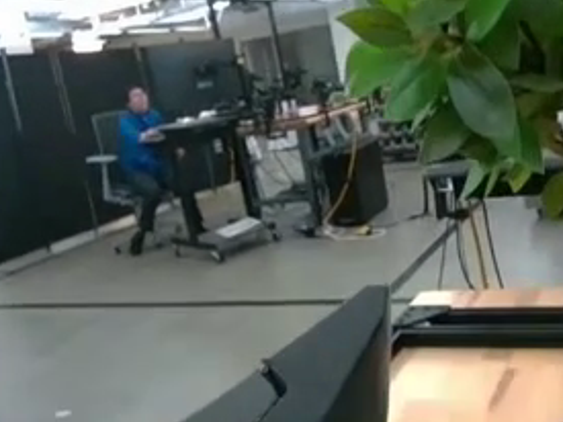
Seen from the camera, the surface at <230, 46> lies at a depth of 17.9 feet.
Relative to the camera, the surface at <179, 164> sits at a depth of 16.9 feet.
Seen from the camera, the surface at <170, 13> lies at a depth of 18.2 feet.
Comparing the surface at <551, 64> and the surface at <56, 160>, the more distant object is the surface at <56, 160>.
